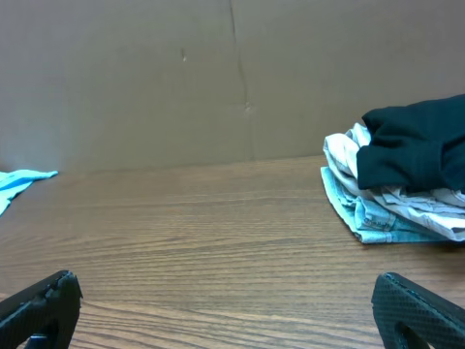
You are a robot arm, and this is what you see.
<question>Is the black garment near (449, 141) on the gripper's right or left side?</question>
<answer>Right</answer>
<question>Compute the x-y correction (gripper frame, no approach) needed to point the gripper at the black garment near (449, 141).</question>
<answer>Right by 214 millimetres, then down by 25 millimetres</answer>
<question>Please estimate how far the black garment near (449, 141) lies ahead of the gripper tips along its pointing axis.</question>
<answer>216 millimetres</answer>
